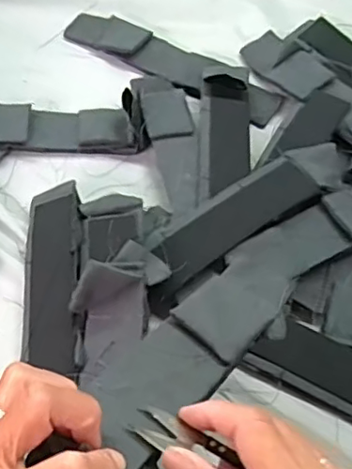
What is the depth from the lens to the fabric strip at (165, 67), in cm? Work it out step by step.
Opposite edges: (73, 19), (277, 113)
Actual size parallel to the image plane: about 22.8 cm
Apparent size = sqrt((277 - 73)^2 + (113 - 19)^2) = 225 px
Focal length: about 580 px
Distance = focal length * actual size / apparent size = 580 * 22.8 / 225 = 58.8 cm
